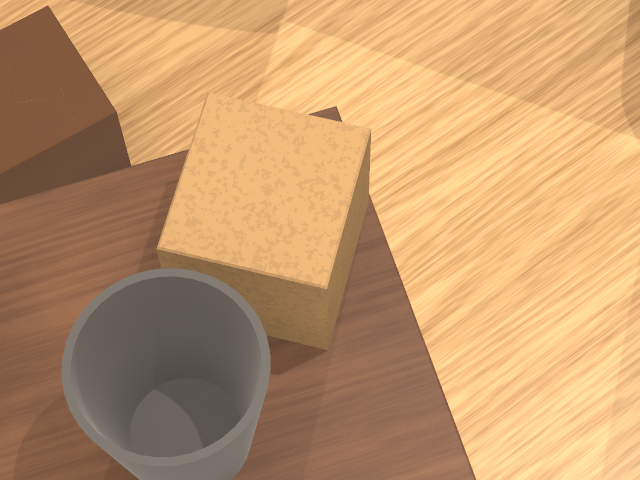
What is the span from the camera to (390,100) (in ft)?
2.402

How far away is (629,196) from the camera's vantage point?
711 millimetres

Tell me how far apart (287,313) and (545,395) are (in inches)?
5.63

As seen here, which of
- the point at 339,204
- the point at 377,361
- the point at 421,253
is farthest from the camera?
the point at 421,253

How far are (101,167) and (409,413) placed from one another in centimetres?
18.5

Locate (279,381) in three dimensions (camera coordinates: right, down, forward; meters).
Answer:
(-0.015, 0.053, 0.608)

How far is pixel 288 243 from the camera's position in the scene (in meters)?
0.562

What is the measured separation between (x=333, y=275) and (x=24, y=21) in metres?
0.201

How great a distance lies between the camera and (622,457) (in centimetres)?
66.4

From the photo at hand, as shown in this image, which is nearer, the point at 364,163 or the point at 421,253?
the point at 364,163

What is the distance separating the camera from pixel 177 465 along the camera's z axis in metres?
0.515

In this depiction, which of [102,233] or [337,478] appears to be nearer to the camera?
[337,478]

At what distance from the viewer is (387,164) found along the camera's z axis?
0.719m

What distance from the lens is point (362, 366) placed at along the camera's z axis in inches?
24.01

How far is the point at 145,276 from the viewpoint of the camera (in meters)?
0.540

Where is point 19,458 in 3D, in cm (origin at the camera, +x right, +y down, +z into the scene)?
(-11.1, 8.1, 59.7)

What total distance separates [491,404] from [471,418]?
1.0 centimetres
